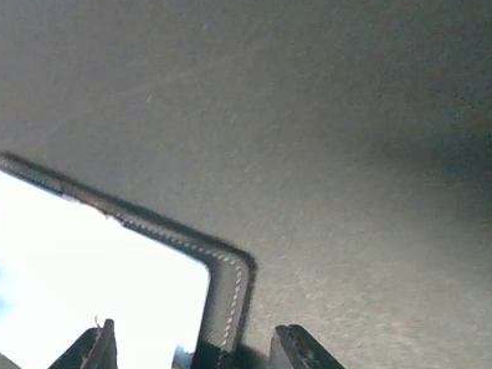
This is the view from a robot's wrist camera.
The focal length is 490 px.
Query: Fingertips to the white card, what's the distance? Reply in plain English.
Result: approx 5.2 in
